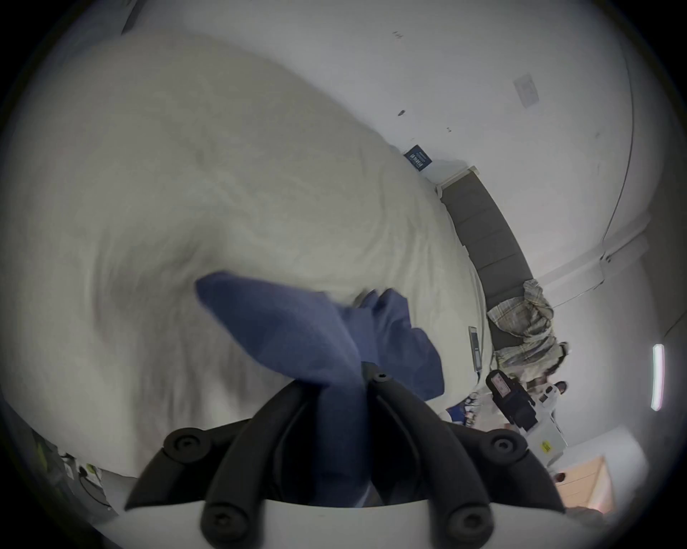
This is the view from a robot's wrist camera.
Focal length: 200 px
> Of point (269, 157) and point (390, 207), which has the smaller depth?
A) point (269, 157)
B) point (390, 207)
A) point (269, 157)
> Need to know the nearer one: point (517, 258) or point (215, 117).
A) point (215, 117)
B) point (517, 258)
A) point (215, 117)
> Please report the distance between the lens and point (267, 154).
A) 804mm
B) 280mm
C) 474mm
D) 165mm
B) 280mm
